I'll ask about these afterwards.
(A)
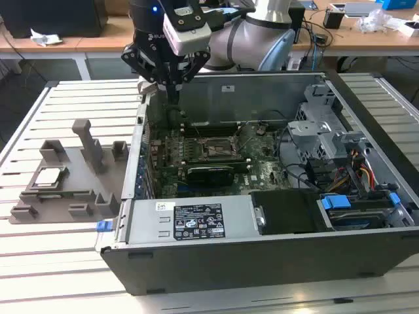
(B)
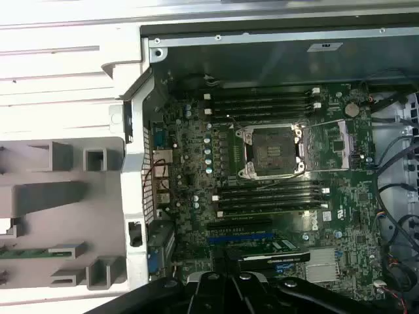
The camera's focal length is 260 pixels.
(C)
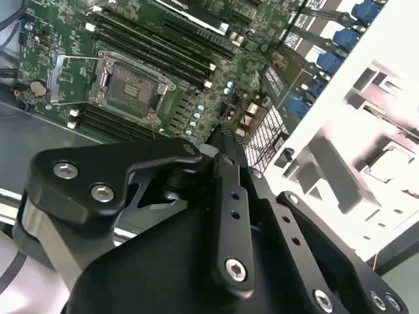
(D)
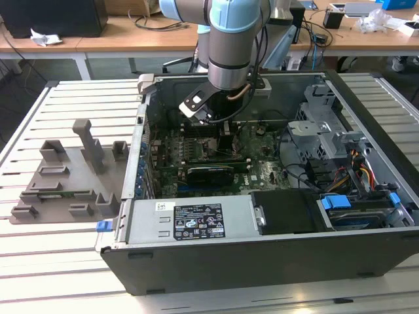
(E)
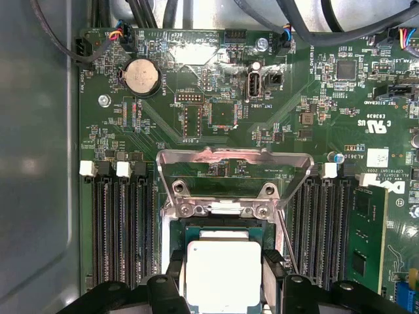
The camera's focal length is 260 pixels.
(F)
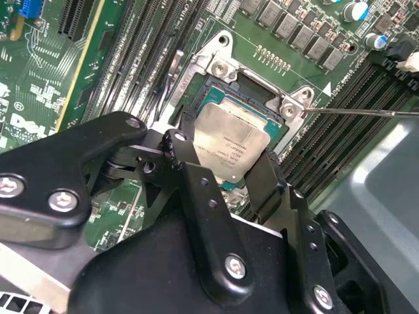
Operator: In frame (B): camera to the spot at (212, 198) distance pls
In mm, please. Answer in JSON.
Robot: {"answer_mm": 340}
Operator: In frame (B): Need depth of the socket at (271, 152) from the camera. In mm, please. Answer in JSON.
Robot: {"answer_mm": 360}
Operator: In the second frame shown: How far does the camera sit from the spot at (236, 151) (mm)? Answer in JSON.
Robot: {"answer_mm": 361}
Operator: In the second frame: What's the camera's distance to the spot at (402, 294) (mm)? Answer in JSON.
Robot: {"answer_mm": 353}
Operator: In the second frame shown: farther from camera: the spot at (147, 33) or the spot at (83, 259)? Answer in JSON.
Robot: {"answer": "spot at (83, 259)"}
